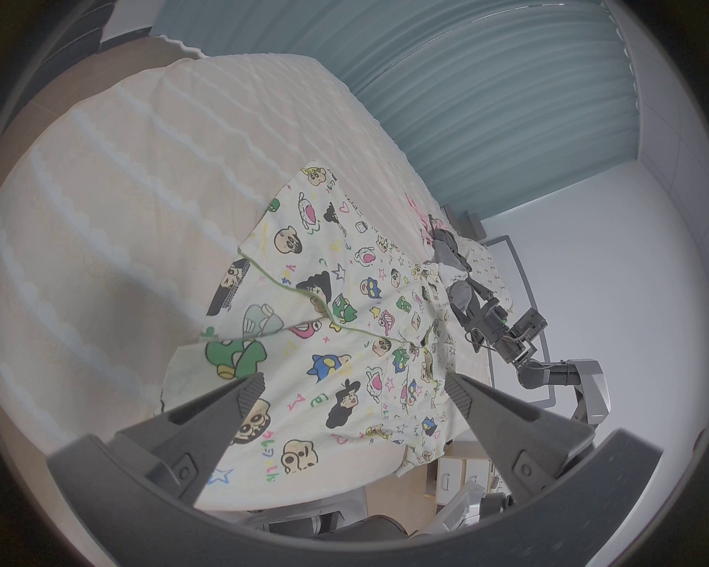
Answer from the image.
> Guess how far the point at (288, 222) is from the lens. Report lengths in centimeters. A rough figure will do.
Depth: 25 centimetres.
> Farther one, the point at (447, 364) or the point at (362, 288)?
The point at (447, 364) lies farther out.
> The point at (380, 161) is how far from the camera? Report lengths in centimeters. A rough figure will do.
Roughly 63 centimetres from the viewpoint.
